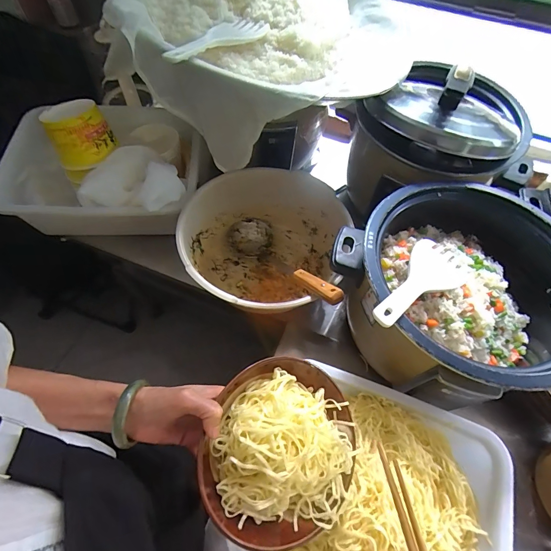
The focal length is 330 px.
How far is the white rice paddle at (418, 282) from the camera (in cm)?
45.5
